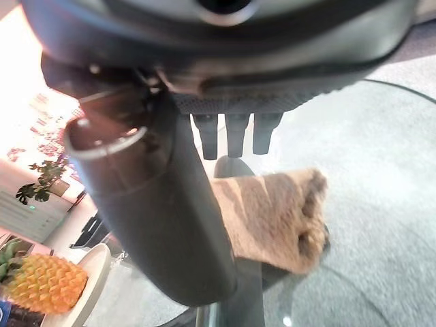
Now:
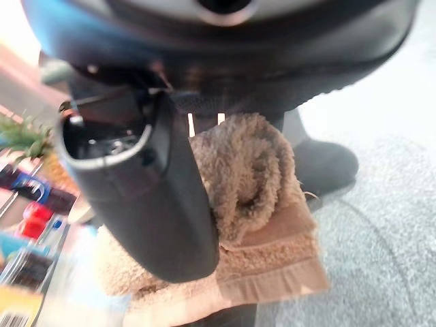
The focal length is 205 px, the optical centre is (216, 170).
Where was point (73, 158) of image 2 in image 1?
on the gripper
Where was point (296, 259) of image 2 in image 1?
out of view
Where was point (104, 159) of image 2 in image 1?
moved
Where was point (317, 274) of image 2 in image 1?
out of view
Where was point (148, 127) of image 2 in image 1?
moved
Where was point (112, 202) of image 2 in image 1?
on the gripper
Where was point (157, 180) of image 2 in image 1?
on the gripper
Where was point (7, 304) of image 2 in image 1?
out of view
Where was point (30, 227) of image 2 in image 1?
out of view
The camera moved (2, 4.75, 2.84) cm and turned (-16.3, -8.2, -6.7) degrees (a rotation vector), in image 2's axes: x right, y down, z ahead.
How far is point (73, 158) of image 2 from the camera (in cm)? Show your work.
Same point in image 1: it moves with the camera, so can't triangulate
Estimated depth ≈ 5.5 cm
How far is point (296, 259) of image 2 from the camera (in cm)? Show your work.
Same point in image 1: out of view, so can't triangulate
Estimated depth ≈ 11.0 cm
